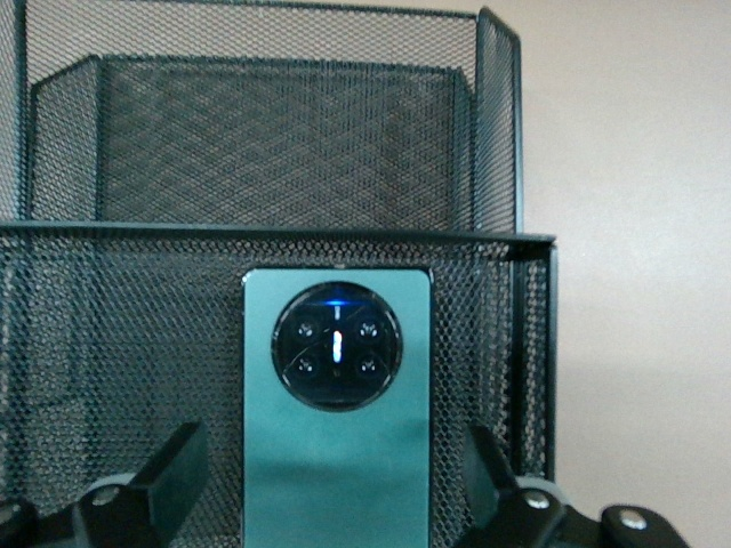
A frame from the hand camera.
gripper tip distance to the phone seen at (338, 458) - 0.8 cm
